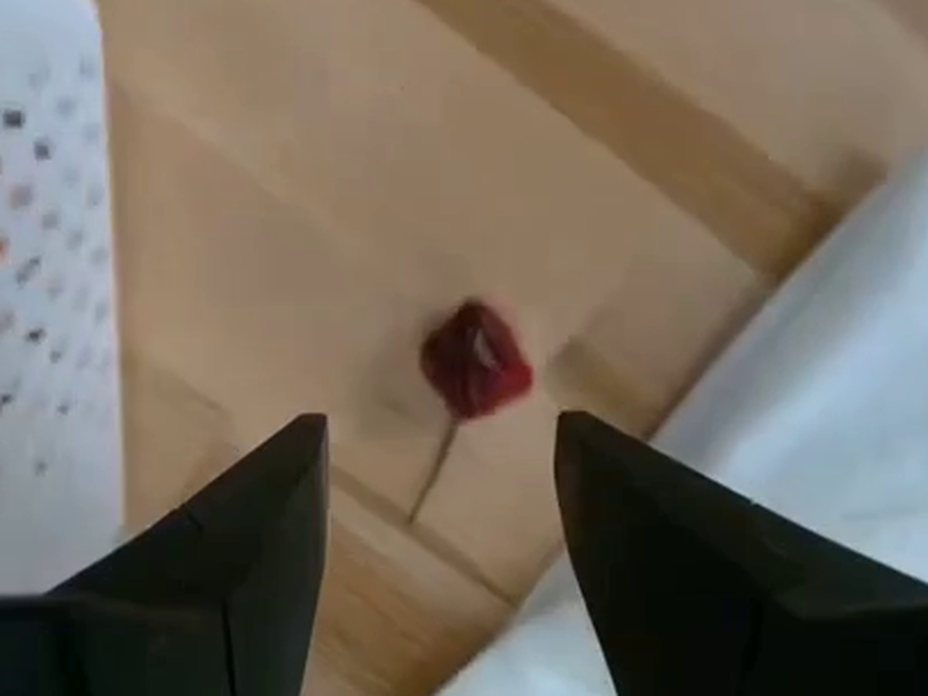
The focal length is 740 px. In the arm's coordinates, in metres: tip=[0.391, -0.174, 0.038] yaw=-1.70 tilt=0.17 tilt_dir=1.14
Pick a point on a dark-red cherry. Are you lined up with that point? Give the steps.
Dark-red cherry: at (479, 361)
Where the gripper would land: (463, 378)
Gap right in the picture ≈ 0.003 m
Gap up in the picture ≈ 0.003 m
Picture right, in the arm's axes = (cos(yaw), sin(yaw)) = (cos(-1.70), sin(-1.70)) = (-0.129, -0.992)
Picture up, in the arm's axes = (-sin(yaw), cos(yaw)) = (0.992, -0.129)
Move = gap right × picture right + gap up × picture up = 0.003 × (-0.129, -0.992) + 0.003 × (0.992, -0.129) = (0.003, -0.003) m
Goal = tip + move = (0.391, -0.174) + (0.003, -0.003) = (0.394, -0.177) m
Length of the move = √(0.003² + (-0.003)²) = 0.004 m
Lined up (within 0.02 m)? 0.004 < 0.02, so yes
